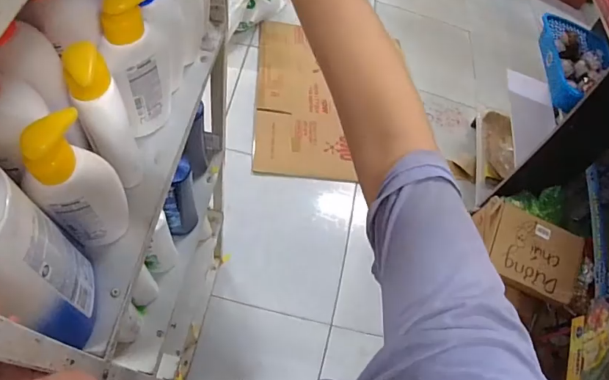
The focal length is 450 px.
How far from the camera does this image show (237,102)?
1646mm

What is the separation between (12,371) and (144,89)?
256mm

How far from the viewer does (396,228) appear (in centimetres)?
26.0

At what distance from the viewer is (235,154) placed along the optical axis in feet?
5.154

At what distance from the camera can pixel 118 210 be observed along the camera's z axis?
1.110ft

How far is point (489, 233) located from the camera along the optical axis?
1.207 m

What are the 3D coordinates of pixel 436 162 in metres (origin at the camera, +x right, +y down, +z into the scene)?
(0.082, -0.017, 0.269)

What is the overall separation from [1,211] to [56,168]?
6.6 centimetres

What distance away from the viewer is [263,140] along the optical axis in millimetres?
1579

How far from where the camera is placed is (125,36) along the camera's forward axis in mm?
309

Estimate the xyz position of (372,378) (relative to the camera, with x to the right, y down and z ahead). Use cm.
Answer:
(4.9, 12.1, 27.5)

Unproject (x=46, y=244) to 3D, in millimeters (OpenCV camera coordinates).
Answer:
(-151, 33, 233)

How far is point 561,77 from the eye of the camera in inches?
40.60

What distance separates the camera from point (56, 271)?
24.9cm
